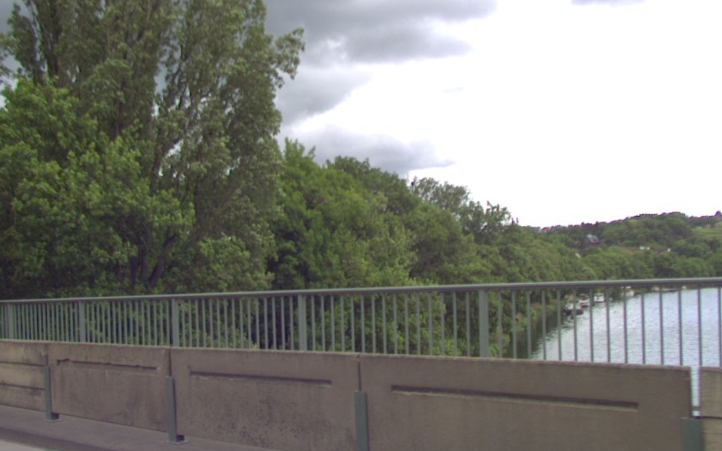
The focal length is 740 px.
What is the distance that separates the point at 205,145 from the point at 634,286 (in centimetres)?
2772

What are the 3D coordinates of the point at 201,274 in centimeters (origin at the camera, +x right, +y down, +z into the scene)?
(-596, 179, 2715)

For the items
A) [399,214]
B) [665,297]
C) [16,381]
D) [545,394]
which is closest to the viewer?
[545,394]

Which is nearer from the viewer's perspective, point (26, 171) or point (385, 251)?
point (26, 171)

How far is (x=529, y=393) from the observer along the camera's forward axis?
4.31 meters

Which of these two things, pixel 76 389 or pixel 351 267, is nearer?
pixel 76 389

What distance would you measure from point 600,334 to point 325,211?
45833mm

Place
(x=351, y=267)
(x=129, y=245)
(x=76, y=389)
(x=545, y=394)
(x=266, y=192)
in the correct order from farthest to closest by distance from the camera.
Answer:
1. (x=351, y=267)
2. (x=266, y=192)
3. (x=129, y=245)
4. (x=76, y=389)
5. (x=545, y=394)

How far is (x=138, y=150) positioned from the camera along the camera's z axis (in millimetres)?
27733

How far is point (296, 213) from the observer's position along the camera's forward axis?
152 ft

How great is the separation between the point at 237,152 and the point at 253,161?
71.3 inches

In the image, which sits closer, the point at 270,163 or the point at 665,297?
the point at 665,297

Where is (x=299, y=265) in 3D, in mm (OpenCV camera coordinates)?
(-3705, 2322, 44030)

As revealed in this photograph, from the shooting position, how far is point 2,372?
26.6ft

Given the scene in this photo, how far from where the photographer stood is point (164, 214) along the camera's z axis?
26.5 m

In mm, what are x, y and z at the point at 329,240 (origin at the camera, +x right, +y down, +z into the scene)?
(-2162, 971, 48670)

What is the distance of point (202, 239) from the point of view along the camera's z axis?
3196 cm

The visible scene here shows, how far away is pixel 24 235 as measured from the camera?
25296 millimetres

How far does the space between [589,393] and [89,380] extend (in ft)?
16.3

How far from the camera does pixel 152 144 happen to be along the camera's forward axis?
94.2ft

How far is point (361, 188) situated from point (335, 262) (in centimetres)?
1882

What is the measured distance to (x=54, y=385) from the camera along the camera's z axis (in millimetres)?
7456

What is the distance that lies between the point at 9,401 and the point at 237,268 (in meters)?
19.9
